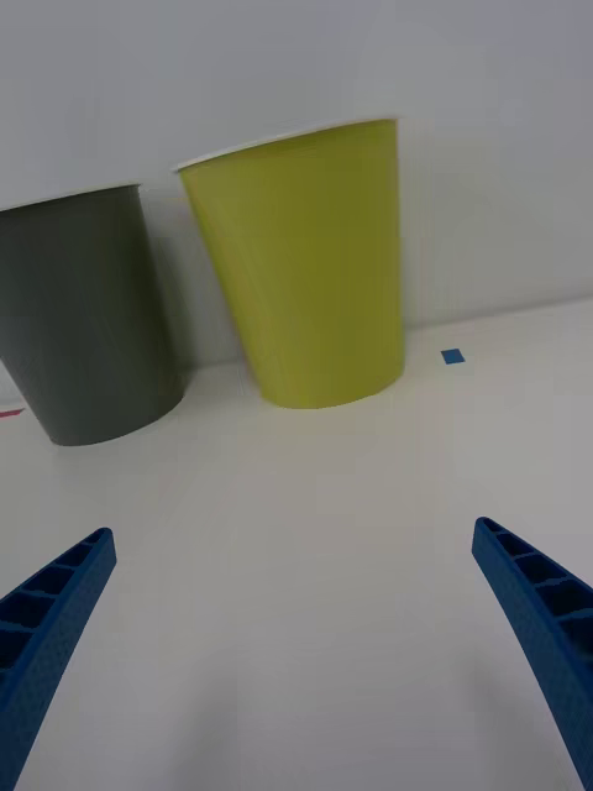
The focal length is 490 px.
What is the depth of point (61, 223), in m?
0.405
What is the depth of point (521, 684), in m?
0.198
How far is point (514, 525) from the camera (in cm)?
27.6
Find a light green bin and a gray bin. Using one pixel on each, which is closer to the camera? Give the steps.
Light green bin: at (309, 267), depth ≈ 40.0 cm
Gray bin: at (80, 321), depth ≈ 44.7 cm
Depths: 40.0 < 44.7
Closer: light green bin
